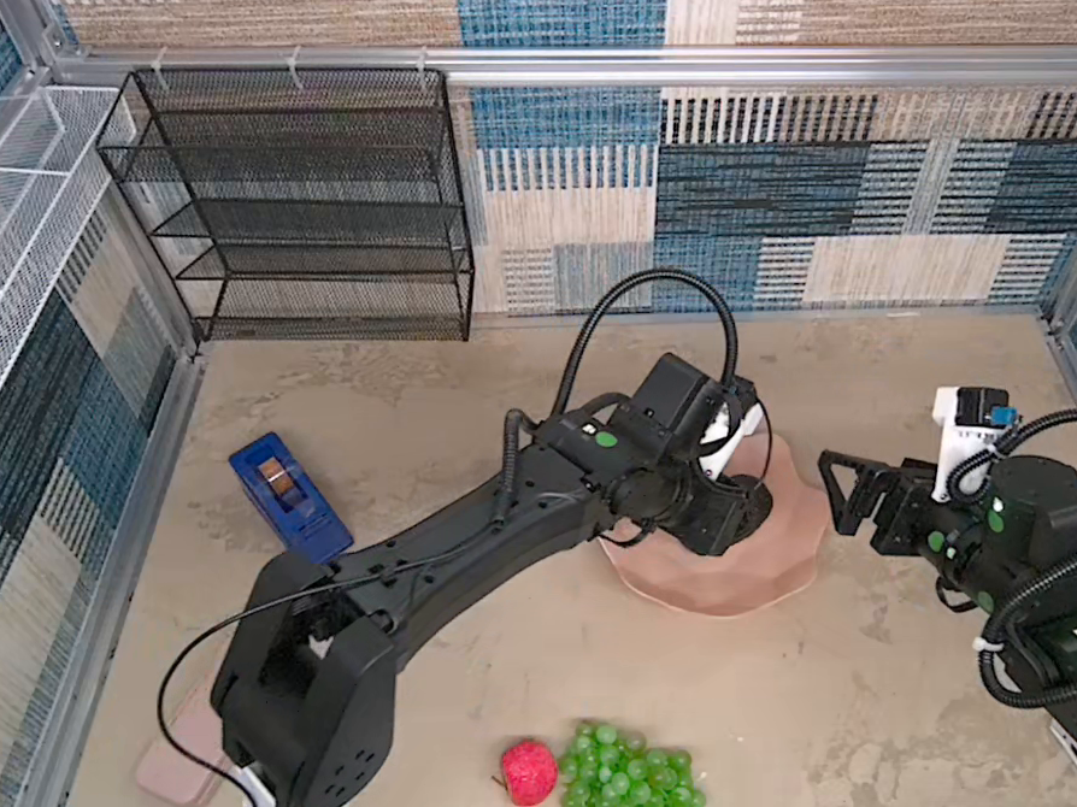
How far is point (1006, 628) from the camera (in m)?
0.617
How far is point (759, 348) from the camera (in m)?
1.201
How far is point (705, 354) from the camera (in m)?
1.195
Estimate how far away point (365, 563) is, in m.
0.519
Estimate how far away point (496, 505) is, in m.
0.568
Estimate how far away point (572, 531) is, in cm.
60.4
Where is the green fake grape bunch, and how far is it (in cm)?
(606, 770), 81.6 cm
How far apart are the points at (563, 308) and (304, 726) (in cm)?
84.7
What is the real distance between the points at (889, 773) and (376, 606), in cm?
58.8
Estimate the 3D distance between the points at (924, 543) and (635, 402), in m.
0.252
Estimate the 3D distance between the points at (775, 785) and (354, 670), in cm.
53.3
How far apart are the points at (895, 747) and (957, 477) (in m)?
0.324
